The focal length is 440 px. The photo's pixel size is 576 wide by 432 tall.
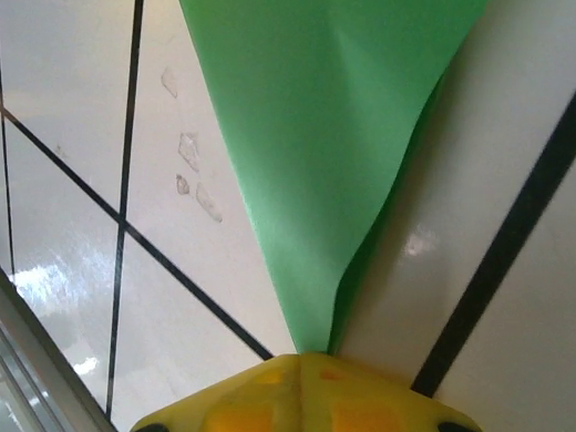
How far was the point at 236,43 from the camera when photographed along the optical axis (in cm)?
8.6

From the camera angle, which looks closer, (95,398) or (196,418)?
(196,418)

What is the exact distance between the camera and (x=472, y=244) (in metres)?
0.067

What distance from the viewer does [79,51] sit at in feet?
0.440

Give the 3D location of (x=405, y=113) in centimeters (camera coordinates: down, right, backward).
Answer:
(-1.6, 1.8, -6.6)

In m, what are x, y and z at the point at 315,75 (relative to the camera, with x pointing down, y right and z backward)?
(-0.024, 0.005, -0.075)

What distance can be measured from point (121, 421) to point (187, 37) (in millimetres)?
154

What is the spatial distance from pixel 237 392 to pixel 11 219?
0.632ft

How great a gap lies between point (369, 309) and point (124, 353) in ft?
0.372

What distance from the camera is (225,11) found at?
0.281ft

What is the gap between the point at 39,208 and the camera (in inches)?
7.34

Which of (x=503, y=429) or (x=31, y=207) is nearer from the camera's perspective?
(x=503, y=429)

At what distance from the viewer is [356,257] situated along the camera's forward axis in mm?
80

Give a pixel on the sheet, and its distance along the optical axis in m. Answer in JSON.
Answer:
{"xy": [324, 112], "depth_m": 0.076}

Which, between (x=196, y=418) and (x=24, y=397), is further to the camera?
(x=24, y=397)

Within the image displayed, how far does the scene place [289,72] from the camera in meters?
0.079

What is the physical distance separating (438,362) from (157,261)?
86 millimetres

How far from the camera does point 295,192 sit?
0.085 meters
